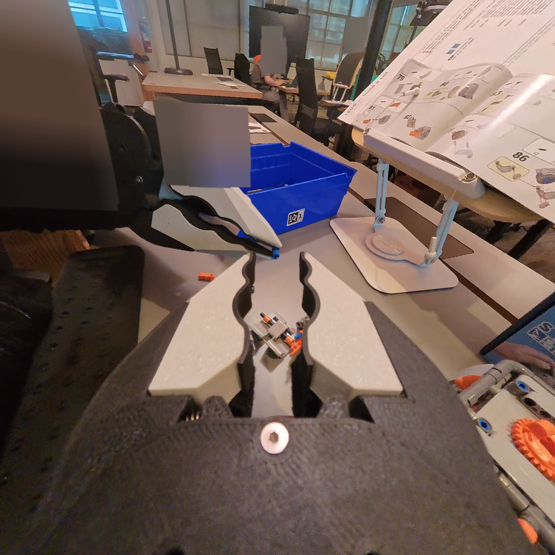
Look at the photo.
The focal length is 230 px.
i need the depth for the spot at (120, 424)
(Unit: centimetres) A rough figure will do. 5cm from the camera.
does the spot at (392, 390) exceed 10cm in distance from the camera no
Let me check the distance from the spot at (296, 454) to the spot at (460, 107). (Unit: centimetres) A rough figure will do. Close to 43cm.
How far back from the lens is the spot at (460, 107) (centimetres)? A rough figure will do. 30cm, roughly.
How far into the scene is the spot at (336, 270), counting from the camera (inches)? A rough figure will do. I'd estimate 16in.
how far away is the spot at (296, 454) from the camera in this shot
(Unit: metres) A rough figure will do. Depth: 0.05m.
